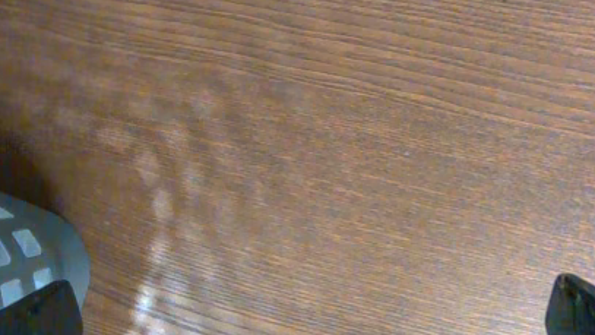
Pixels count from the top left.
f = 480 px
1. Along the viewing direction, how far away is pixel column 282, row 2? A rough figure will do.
27 centimeters
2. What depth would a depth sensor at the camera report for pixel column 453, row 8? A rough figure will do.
25 centimeters
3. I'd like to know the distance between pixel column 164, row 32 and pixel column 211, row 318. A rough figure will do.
18 centimeters
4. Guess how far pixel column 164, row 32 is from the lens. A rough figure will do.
30 centimeters
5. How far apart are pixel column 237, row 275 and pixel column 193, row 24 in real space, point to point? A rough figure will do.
16 centimeters
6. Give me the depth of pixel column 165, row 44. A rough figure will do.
30 centimeters
